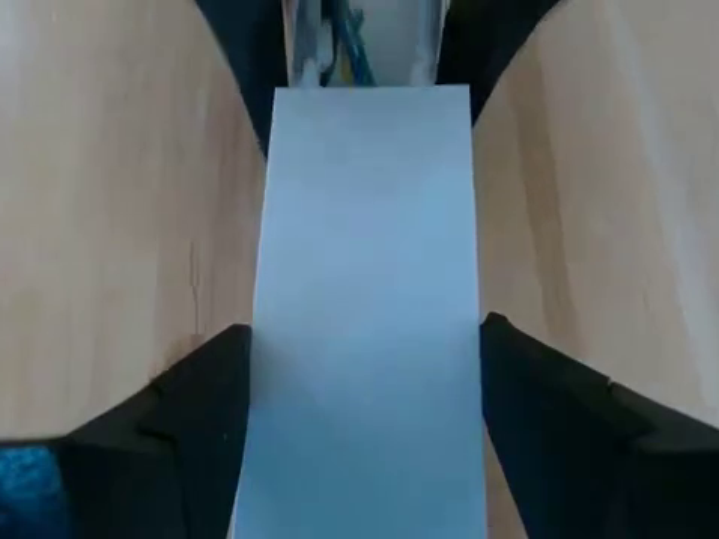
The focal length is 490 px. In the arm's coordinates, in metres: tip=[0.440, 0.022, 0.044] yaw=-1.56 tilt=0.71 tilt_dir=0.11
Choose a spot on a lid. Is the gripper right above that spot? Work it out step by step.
Lid: at (361, 298)
Going straight down, the gripper lands at: (370, 352)
Offset right in the image ≈ -0.001 m
Offset up in the image ≈ 0.009 m
Image right, in the arm's axes = (cos(yaw), sin(yaw)) = (cos(-1.56), sin(-1.56)) = (0.011, -1.000)
Image up, in the arm's axes = (-sin(yaw), cos(yaw)) = (1.000, 0.011)
Move = offset right × image right + offset up × image up = -0.001 × (0.011, -1.000) + 0.009 × (1.000, 0.011) = (0.009, 0.001) m
New position = tip + move = (0.440, 0.022) + (0.009, 0.001) = (0.449, 0.023) m
Length of the move = √(0.009² + 0.001²) = 0.009 m
Lined up (within 0.02 m)? 0.009 < 0.02, so yes
